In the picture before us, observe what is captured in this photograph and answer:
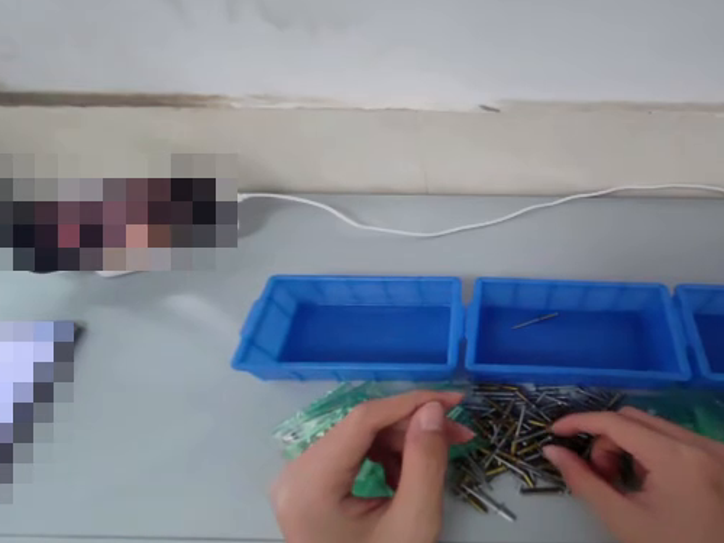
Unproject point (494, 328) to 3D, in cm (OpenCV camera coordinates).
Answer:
(10.5, 6.1, 35.1)

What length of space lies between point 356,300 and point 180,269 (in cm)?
17.1

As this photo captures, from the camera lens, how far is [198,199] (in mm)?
466

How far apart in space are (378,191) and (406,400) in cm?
33.0

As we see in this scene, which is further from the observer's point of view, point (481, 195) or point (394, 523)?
point (481, 195)

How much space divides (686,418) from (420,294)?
219 mm

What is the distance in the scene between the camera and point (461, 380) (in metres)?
0.328

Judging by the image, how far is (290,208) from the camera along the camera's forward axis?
46.6cm

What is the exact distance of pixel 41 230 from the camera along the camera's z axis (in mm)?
437

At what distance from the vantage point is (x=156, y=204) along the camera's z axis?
1.490 ft

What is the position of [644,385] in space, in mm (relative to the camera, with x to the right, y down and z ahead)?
(204, 112, 293)

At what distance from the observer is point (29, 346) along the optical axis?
44.0 cm

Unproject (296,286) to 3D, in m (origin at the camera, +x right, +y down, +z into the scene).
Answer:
(-0.046, 0.015, 0.378)

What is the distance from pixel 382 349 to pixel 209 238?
0.710 feet

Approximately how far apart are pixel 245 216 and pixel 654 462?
41.7 centimetres

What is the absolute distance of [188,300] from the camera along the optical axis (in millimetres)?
457

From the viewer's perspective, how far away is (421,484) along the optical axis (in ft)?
0.658

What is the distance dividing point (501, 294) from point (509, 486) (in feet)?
0.562

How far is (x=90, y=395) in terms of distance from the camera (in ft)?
1.513
